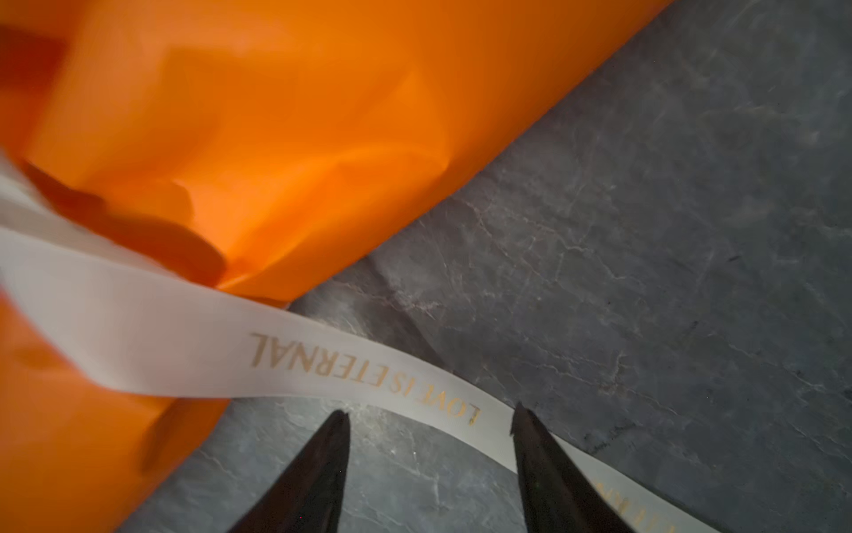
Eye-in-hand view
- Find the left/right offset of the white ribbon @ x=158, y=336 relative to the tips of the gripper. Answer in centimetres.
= 7 left
